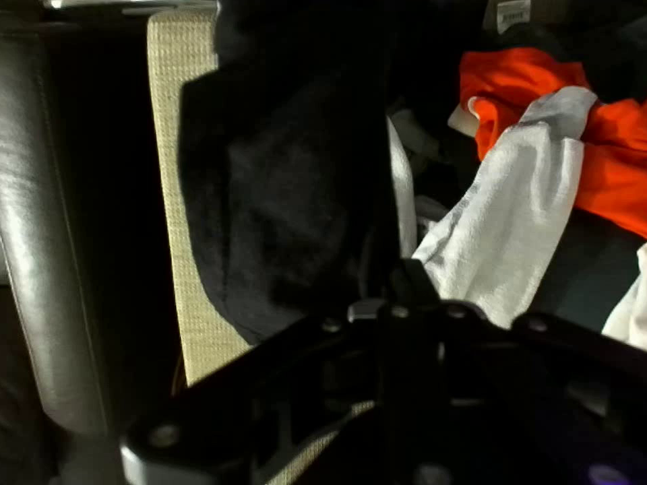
From where the picture was taken, the spot at pixel (371,235) is about 16.3 cm away.
From where the picture was taken, the spot at pixel (586,113) is about 52.4 cm away.
From where the picture was taken, the spot at pixel (497,42) is about 60.7 cm away.
